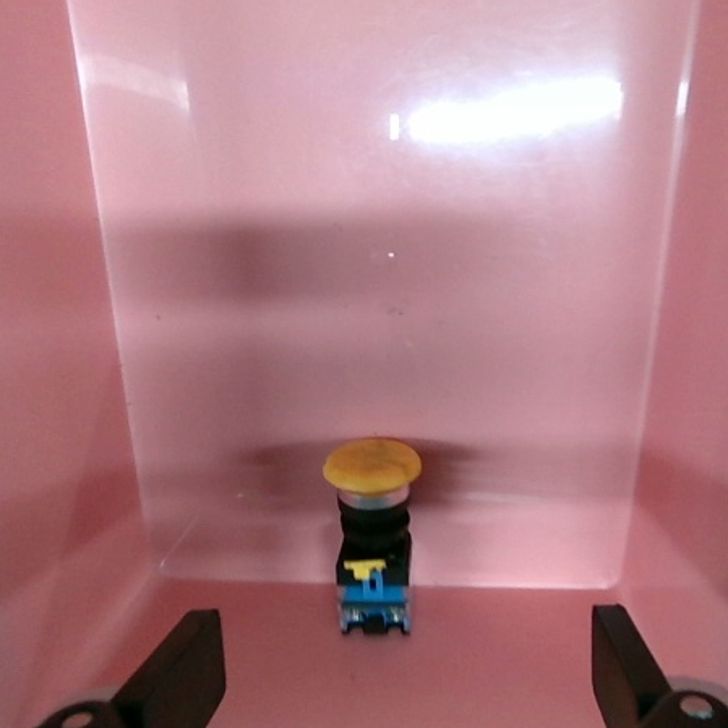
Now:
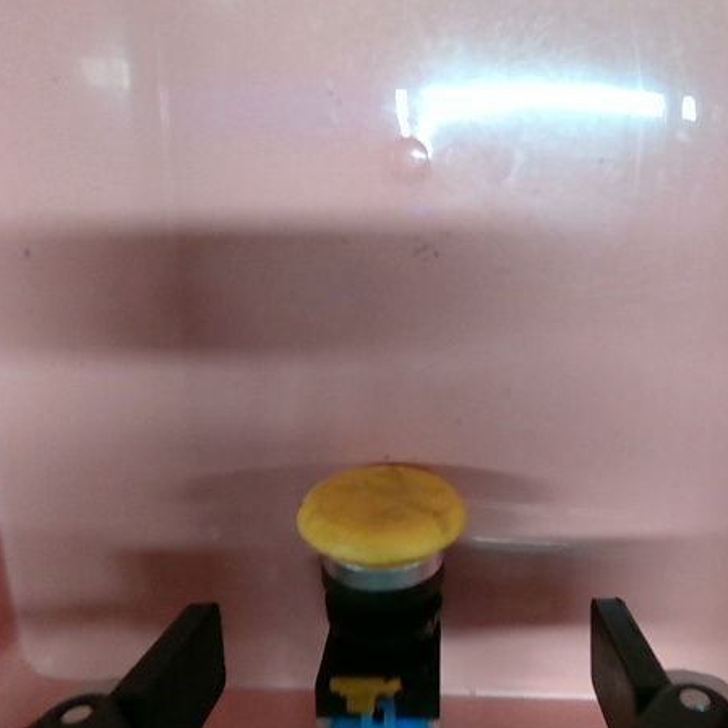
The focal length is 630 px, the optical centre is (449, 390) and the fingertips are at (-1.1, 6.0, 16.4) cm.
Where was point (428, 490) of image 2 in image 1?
[399, 453]
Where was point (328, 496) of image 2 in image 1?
[340, 458]
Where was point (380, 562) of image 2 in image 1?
[371, 491]
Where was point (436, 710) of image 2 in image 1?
[407, 581]
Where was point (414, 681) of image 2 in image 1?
[393, 562]
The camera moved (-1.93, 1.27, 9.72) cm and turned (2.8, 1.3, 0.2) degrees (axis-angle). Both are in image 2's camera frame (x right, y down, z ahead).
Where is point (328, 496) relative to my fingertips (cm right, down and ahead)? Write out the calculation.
Same point in image 1: (340, 458)
Lens distortion: small, but the shift is too small to rely on once the turn is undone
Depth by eye ≈ 14.6 cm
Right of the camera = (x - centre x) × depth / focal length = (328 - 449) × 14.6 / 630 = -2.8 cm
Down from the camera = (y - centre y) × depth / focal length = (496 - 390) × 14.6 / 630 = 2.5 cm
From the fingertips = (right, down, depth) - fingertips = (-2.8, 2.5, 14.6) - (-1.1, 6.0, 16.4) = (-1.7, -3.5, -1.8) cm
Between the fingers? no
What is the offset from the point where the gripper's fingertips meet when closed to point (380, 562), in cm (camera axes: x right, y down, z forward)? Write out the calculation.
Same point in image 1: (371, 491)
Lens distortion: small
With the camera's turn undone = (371, 491) rotated by (-2.8, -1.3, -0.2) degrees = (356, 524)
Disparity in y = 524 - 562 = -38 px
Pixels from centre = 524 - 390 = 134 px
Depth = (focal length × move down - pixels from centre × move ahead) / disparity = (630 × 1.27 - 134 × 9.72) / (-38) = (800.1 - 1302.48) / (-38) = -502.38 / (-38) = 13.2 cm
Right of the camera = (x - centre x) × depth / focal length = (380 - 449) × 13.2 / 630 = -1.4 cm
Down from the camera = (y - centre y) × depth / focal length = (562 - 390) × 13.2 / 630 = 3.6 cm
From the fingertips = (right, down, depth) - fingertips = (-1.4, 3.6, 13.2) - (-1.1, 6.0, 16.4) = (-0.3, -2.4, -3.2) cm
Between the fingers? no
